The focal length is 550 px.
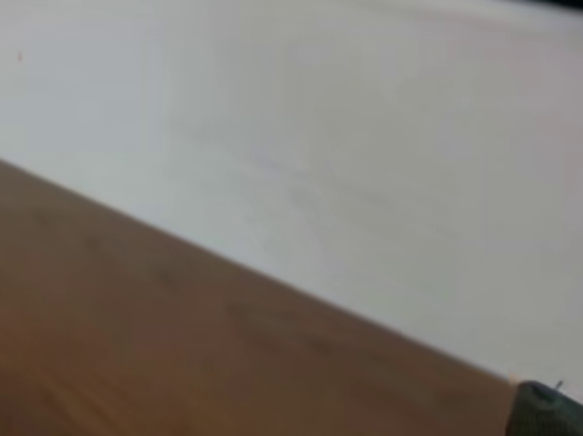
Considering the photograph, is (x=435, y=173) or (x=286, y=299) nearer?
(x=435, y=173)

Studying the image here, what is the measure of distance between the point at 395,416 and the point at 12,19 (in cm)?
73.6

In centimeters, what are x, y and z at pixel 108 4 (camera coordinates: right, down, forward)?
(-24.3, -28.3, 70.3)

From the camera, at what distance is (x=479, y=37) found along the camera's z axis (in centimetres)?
56.7

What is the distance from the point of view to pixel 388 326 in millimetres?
666

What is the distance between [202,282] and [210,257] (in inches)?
2.92

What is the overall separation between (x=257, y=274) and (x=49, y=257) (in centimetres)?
25.7

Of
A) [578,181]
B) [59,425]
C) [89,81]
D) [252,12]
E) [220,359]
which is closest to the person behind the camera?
[59,425]

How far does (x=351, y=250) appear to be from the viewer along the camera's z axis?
661 mm

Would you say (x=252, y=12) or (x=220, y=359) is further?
(x=252, y=12)

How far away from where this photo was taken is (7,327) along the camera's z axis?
46.0 cm

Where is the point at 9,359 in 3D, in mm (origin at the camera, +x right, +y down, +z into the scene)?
(-233, 117, 424)

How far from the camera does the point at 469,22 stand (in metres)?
0.568

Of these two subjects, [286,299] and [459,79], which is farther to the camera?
[286,299]

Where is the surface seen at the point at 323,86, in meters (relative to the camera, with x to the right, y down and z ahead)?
(0.034, -0.150, 0.631)

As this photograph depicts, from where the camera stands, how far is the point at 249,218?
27.51 inches

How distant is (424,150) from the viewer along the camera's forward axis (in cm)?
60.8

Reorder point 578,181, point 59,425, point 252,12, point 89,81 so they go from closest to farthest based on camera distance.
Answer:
point 59,425 → point 578,181 → point 252,12 → point 89,81

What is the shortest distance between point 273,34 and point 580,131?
1.103 ft

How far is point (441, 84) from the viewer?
0.589 metres

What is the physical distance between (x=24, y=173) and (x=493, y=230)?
65.7 centimetres

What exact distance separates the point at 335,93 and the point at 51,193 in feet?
1.400

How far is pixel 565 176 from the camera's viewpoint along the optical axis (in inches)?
22.39
